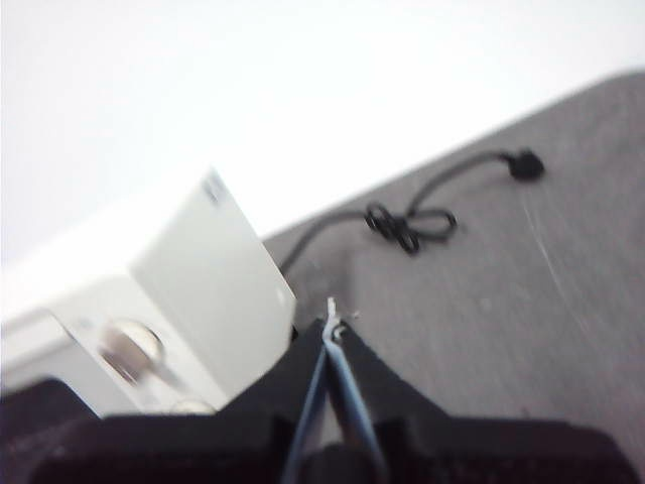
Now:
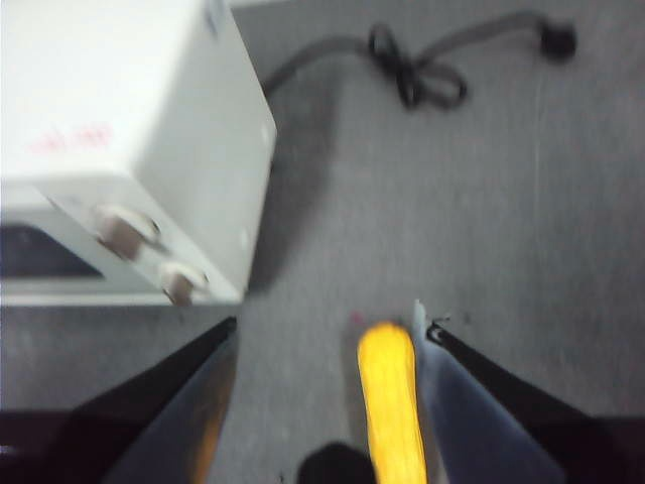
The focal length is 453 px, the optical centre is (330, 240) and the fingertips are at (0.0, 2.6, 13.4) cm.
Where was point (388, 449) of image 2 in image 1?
out of view
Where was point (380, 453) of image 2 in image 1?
out of view
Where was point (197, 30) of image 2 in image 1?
[196, 194]
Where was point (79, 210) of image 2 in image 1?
[89, 336]
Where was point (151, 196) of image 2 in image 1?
[150, 298]
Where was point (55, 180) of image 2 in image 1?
[67, 297]
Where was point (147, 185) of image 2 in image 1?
[144, 282]
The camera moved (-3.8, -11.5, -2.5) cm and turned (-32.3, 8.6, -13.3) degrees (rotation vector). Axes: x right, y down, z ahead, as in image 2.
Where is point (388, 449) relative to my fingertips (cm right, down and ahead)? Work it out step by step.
Match in image 1: out of view, so can't triangulate
Estimated depth ≈ 29.5 cm
Right of the camera = (x - centre x) × depth / focal length = (388 - 330) × 29.5 / 453 = 3.8 cm
Down from the camera = (y - centre y) × depth / focal length = (449 - 240) × 29.5 / 453 = 13.6 cm
From the fingertips = (right, down, depth) - fingertips = (3.8, 13.6, 29.5) - (0.0, 2.6, 13.4) = (3.8, 11.0, 16.1) cm
Between the fingers? no
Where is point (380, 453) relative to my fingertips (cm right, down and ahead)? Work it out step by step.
Match in image 1: out of view, so can't triangulate
Estimated depth ≈ 29.6 cm
Right of the camera = (x - centre x) × depth / focal length = (380 - 330) × 29.6 / 453 = 3.3 cm
Down from the camera = (y - centre y) × depth / focal length = (453 - 240) × 29.6 / 453 = 13.9 cm
From the fingertips = (right, down, depth) - fingertips = (3.3, 13.9, 29.6) - (0.0, 2.6, 13.4) = (3.3, 11.3, 16.2) cm
Between the fingers? no
